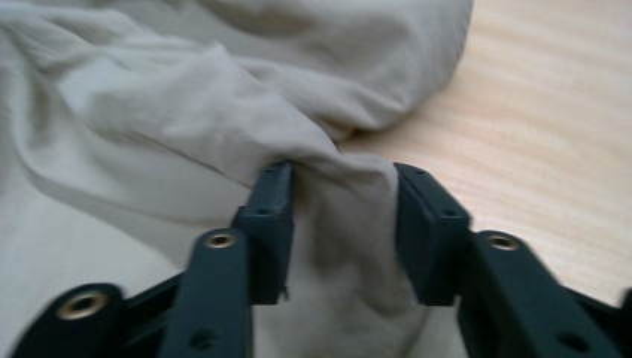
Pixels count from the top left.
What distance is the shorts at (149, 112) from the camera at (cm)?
14.3 centimetres
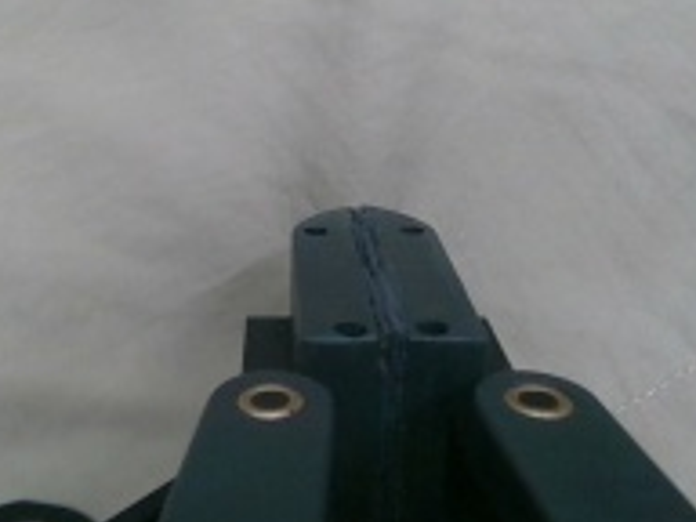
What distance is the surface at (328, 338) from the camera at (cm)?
8.3 centimetres
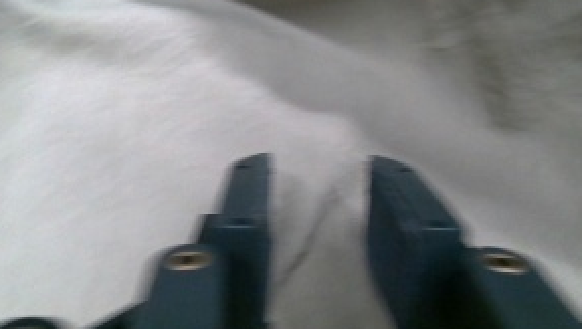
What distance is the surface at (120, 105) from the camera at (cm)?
13.6 centimetres
